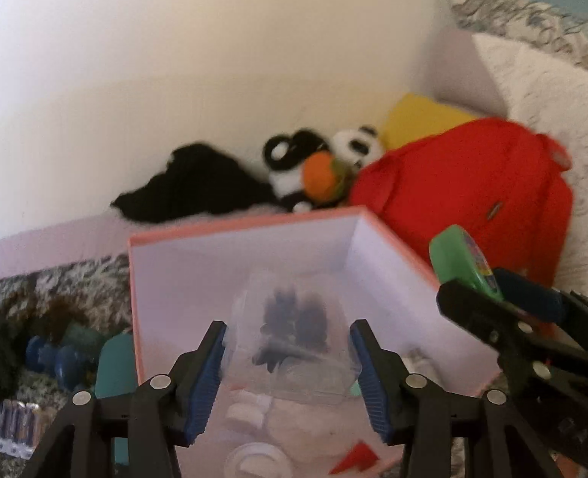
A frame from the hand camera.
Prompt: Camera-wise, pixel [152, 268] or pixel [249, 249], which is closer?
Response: Pixel [152, 268].

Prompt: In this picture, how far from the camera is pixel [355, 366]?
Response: ~8.5 cm.

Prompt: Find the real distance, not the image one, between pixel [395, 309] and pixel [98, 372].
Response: ~40.4 cm.

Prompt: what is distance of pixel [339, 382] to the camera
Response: ~8.3 cm.

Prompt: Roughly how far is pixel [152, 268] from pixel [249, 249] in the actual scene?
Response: ~13.7 cm.

